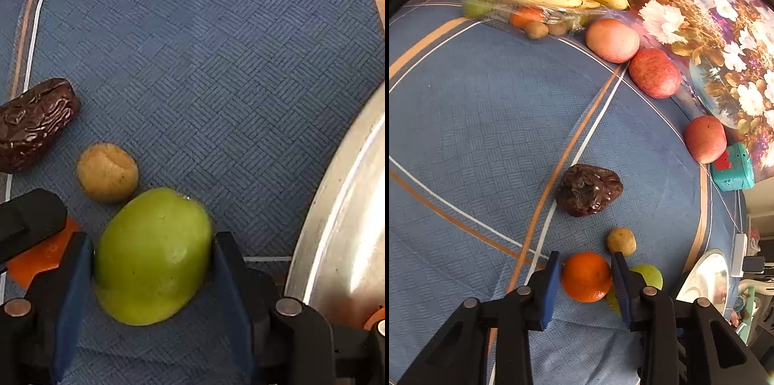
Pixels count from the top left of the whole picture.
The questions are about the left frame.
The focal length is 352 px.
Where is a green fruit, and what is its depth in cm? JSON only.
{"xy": [153, 256], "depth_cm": 10.4}
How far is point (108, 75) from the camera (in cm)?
17.3
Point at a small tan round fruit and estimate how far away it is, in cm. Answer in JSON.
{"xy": [107, 172], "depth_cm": 13.8}
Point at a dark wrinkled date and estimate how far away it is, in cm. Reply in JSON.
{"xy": [27, 131], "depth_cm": 15.5}
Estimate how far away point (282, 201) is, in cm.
12.7
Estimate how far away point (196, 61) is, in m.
0.157
